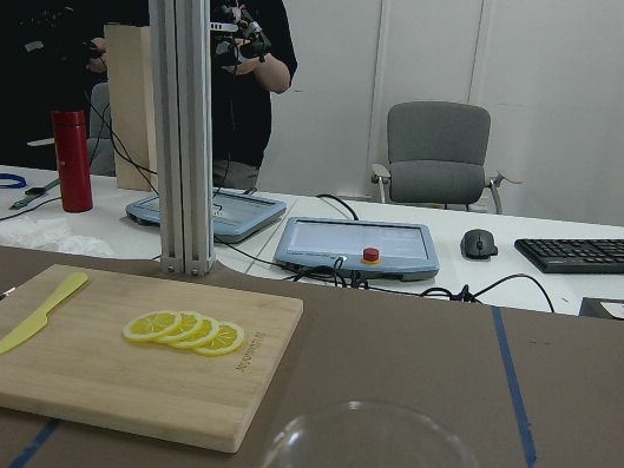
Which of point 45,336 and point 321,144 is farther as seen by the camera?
point 321,144

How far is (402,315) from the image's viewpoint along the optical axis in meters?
0.66

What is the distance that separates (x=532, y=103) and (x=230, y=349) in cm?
224.3

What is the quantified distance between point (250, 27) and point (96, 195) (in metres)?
0.55

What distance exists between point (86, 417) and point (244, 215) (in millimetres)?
739

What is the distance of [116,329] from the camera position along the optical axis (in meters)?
0.57

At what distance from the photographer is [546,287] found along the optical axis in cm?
97.6

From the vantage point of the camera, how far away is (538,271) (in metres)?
1.04

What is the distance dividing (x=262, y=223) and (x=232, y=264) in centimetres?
17.1

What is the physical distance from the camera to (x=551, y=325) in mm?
650

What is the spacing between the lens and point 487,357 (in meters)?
0.58

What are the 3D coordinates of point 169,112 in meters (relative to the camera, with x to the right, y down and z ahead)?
(-0.167, -0.143, 0.643)

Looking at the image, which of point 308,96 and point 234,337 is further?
point 308,96

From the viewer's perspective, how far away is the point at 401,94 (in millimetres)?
2466

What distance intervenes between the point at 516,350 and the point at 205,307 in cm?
34.8

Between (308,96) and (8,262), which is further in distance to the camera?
(308,96)

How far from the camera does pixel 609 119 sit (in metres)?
2.37

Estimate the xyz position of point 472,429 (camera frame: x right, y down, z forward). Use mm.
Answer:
(141, 172, 478)

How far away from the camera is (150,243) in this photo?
1.08 m

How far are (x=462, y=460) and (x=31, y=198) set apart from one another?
119.5cm

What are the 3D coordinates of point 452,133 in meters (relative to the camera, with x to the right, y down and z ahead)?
(0.592, -0.423, 2.292)

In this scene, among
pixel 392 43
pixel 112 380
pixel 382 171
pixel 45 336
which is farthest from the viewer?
pixel 392 43

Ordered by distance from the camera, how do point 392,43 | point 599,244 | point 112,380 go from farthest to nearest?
point 392,43
point 599,244
point 112,380
